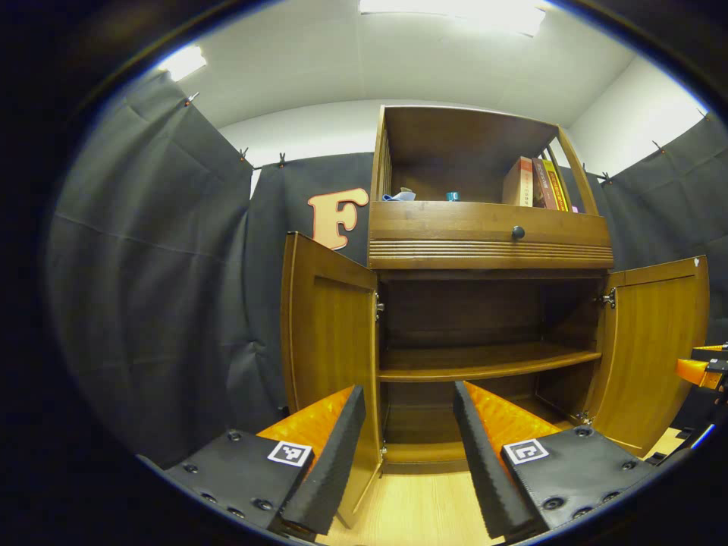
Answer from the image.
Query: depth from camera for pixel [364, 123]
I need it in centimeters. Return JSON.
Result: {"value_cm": 157.5}
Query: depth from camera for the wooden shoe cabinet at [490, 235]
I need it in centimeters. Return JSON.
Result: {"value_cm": 41.4}
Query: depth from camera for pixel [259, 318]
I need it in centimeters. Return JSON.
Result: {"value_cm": 97.4}
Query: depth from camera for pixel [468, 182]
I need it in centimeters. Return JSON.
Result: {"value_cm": 81.2}
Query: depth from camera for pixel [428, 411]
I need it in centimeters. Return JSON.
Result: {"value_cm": 71.9}
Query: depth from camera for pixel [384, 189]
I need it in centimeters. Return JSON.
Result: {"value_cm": 62.0}
